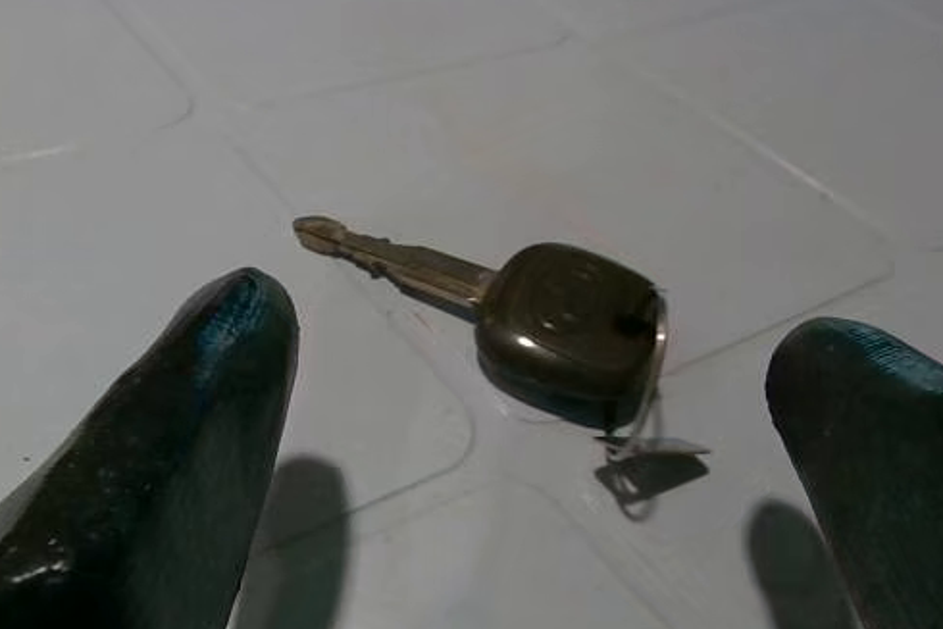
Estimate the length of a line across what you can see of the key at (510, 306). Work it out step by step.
Physical size ≈ 7.7 cm
Opposite edges: (303, 217), (657, 369)
Apparent size = √((657 − 303)² + (369 − 217)²) = 385 px
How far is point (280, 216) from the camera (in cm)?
16.5
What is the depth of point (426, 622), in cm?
11.2
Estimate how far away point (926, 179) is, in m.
0.203
